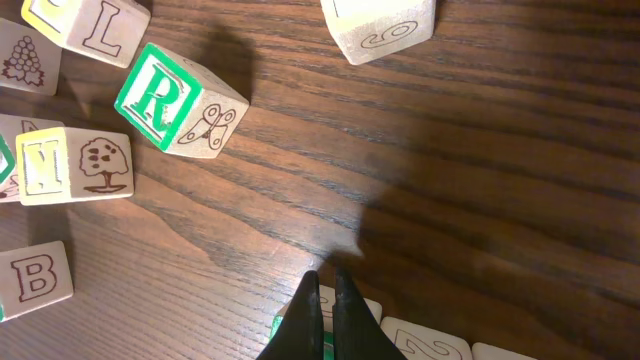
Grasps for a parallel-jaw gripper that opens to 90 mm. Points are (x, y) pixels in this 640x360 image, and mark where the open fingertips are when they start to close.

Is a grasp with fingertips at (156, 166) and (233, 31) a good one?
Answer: Yes

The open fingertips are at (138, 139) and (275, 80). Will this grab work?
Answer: Yes

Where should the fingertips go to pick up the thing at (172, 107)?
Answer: [[172, 156], [233, 58]]

